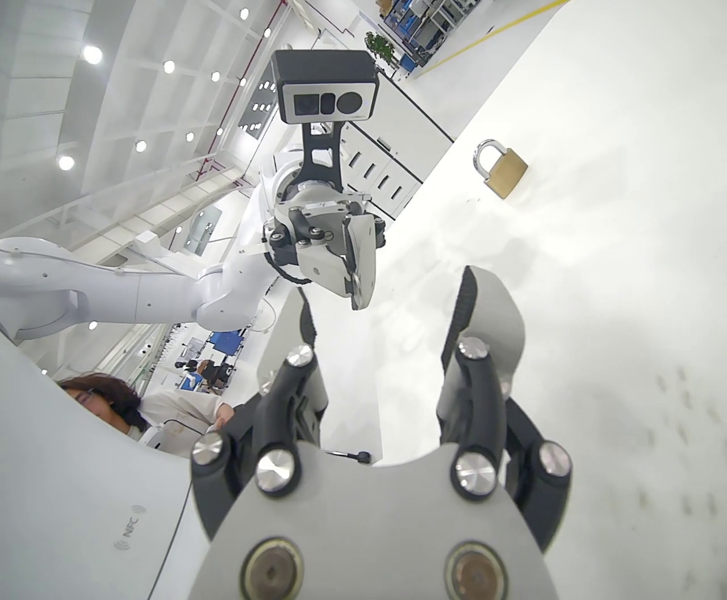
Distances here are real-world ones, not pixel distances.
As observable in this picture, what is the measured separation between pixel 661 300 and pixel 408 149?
7.356ft

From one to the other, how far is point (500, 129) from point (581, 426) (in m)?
0.41

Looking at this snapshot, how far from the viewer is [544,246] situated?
23.2 cm

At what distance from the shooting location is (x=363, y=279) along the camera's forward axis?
17.9cm

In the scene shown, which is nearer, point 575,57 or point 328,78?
point 328,78

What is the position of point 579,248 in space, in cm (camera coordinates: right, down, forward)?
(15.8, -3.0, 20.3)

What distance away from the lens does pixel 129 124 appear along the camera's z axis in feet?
11.23

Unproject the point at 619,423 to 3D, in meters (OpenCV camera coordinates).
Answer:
(0.129, 0.071, 0.134)

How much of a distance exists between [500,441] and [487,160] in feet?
1.36

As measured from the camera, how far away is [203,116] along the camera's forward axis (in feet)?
15.63

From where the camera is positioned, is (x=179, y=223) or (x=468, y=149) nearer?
(x=468, y=149)

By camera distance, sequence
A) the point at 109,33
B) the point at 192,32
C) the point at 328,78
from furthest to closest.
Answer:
the point at 192,32, the point at 109,33, the point at 328,78

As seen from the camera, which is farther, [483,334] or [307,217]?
[307,217]

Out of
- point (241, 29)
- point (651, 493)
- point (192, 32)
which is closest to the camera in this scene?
point (651, 493)

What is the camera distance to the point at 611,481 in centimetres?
12.4

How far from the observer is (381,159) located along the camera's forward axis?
2088 millimetres

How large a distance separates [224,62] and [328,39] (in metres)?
2.00

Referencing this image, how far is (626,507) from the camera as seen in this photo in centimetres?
11.4

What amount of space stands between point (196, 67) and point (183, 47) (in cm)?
47.5

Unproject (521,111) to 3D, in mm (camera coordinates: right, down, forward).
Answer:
(212, -252, 374)

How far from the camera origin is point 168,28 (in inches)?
119.67

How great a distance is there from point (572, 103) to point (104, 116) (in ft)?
15.95

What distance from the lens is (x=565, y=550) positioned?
125mm
